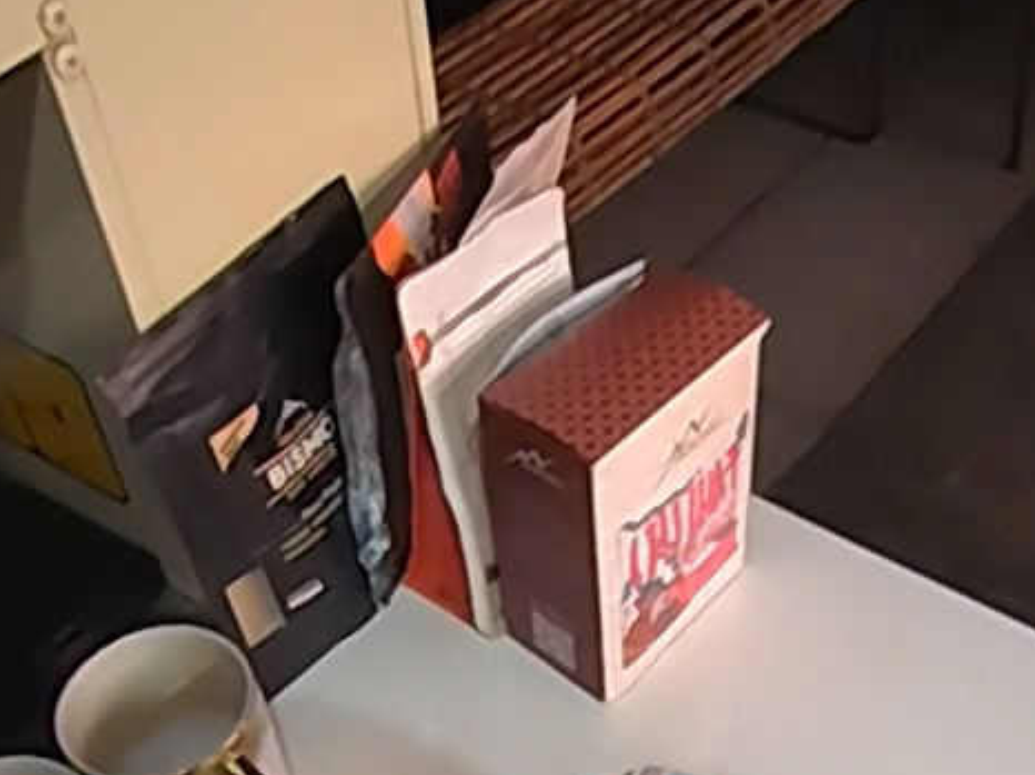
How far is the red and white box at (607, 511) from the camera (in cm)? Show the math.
Edge pixels: (649, 271), (607, 700)
True size ≈ 18.8 cm
Size in the image = sqrt((649 - 607)^2 + (700 - 271)^2) = 431 px
Focal length ≈ 1380 px
Depth = focal length * true size / size in the image = 1380 * 18.8 / 431 = 60.2 cm
